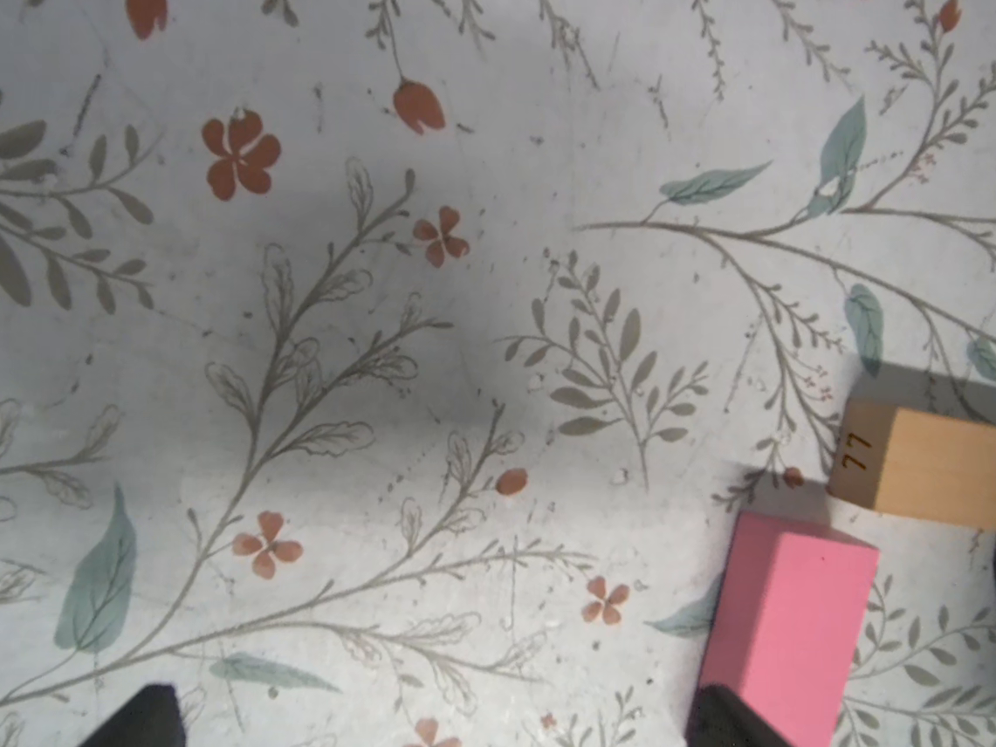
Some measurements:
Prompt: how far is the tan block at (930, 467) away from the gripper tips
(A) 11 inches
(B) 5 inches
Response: B

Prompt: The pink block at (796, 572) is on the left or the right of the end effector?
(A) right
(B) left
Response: A

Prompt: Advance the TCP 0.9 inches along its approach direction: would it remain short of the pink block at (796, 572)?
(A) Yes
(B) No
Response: A

